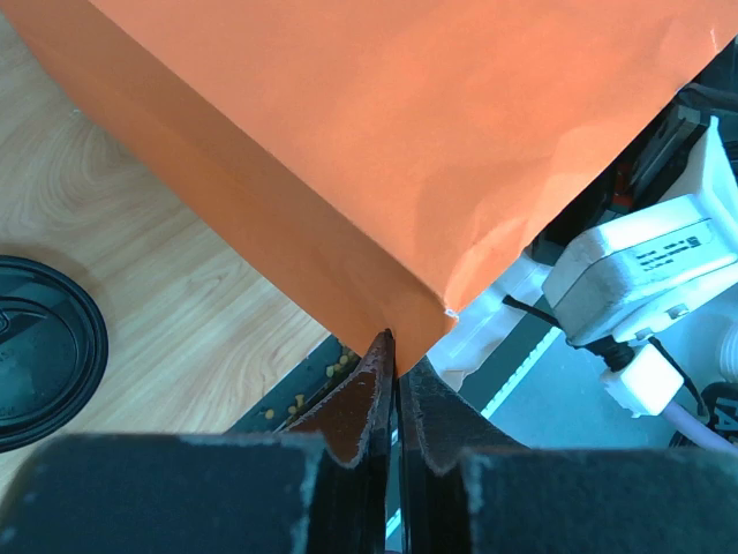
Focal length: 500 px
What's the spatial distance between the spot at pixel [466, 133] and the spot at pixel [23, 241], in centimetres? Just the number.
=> 25.9
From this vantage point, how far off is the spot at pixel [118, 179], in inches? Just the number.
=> 11.4
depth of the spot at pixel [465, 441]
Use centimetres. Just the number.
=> 7.3
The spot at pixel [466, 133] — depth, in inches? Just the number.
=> 4.4
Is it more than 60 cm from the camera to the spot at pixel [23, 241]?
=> Nope
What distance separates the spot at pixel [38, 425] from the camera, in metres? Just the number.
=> 0.255
